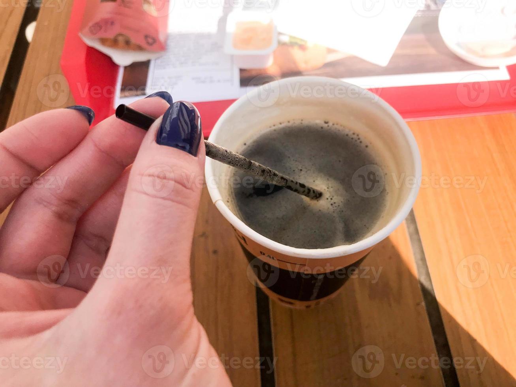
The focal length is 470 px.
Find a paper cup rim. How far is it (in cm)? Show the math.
Position in the image: (330, 250)
Endpoints: (206, 180), (418, 185)
Apparent size = √((418 - 206)² + (185 - 180)²) = 212 px
Actual size ≈ 7.4 cm
Distance from the camera = focal length × actual size / apparent size = 470 × 7.4 / 212 = 16.4 cm
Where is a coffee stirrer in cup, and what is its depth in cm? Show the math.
Position in the image: (226, 156)
Endpoints: (117, 109), (319, 197)
Apparent size = √((319 - 117)² + (197 - 109)²) = 220 px
Actual size ≈ 8.1 cm
Distance from the camera = focal length × actual size / apparent size = 470 × 8.1 / 220 = 17.3 cm
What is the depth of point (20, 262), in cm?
18.8
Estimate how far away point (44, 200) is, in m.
0.203
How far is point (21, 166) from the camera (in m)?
0.200
